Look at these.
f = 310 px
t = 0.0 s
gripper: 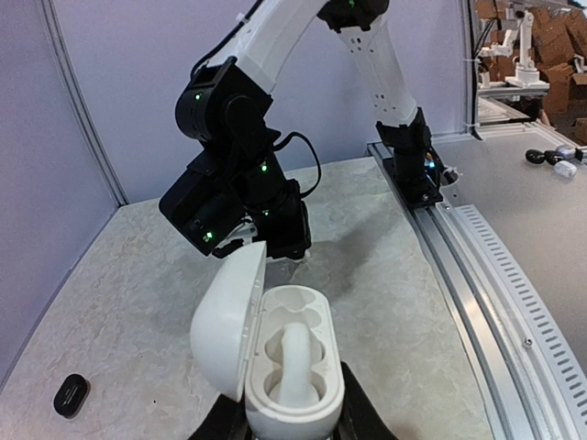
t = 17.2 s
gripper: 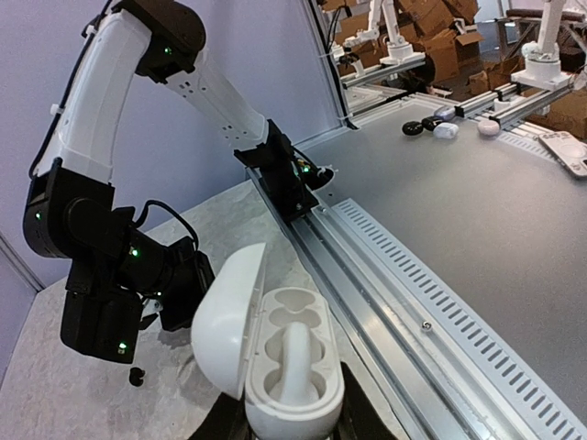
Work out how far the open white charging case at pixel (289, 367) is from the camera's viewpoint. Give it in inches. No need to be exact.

3in

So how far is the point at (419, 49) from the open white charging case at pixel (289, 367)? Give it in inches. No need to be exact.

156in

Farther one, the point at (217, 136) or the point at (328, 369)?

The point at (217, 136)

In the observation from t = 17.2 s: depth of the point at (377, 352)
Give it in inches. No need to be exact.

11in

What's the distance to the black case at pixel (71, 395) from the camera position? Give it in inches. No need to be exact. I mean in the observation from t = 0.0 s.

12in

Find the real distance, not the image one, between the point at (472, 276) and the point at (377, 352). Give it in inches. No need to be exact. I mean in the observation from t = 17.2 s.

6in

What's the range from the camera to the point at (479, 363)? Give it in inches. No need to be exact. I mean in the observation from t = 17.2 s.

9in

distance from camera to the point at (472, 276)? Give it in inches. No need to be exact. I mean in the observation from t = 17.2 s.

13in

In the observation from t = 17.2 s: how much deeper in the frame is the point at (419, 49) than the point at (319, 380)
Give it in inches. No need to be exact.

120in

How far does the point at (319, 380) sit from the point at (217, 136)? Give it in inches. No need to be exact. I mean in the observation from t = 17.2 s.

28in

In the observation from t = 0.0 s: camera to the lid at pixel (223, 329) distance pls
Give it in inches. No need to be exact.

3in

